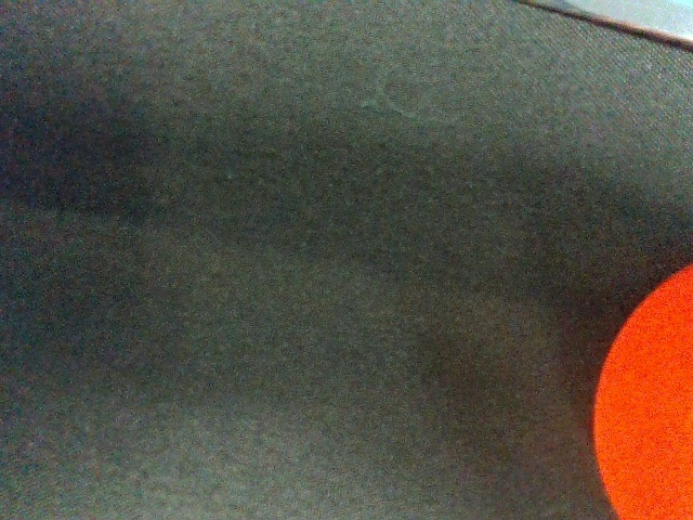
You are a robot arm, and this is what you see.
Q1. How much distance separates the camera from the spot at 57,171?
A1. 11.4 centimeters

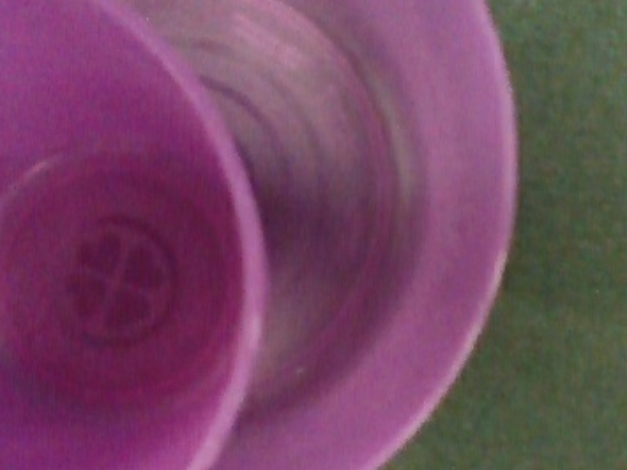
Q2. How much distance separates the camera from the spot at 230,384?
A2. 11.6 centimeters

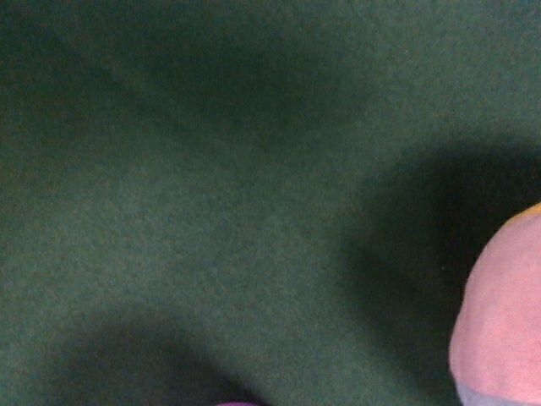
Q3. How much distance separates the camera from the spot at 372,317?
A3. 20.6 centimeters

